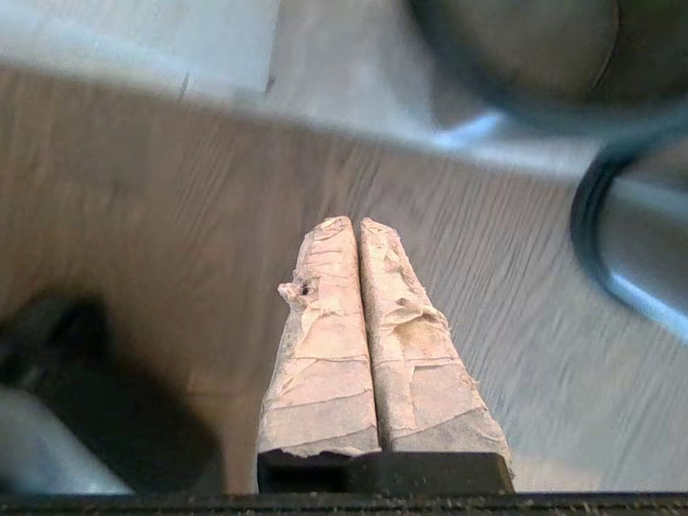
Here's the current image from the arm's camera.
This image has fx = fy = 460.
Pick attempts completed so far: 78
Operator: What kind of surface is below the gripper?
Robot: It is a brown surface with a wood grain look.
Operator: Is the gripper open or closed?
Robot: Closed, or very nearly so
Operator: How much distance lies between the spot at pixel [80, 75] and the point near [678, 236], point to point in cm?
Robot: 66.0 cm
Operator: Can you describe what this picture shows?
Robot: Two gripper fingers wrapped in worn, peeling tan tape point out over a wood-grain surface, with blurry dark and grey round-edged objects around the edges.
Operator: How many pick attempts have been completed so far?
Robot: 78 pick attempts
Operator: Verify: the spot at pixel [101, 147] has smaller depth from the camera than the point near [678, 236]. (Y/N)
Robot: N
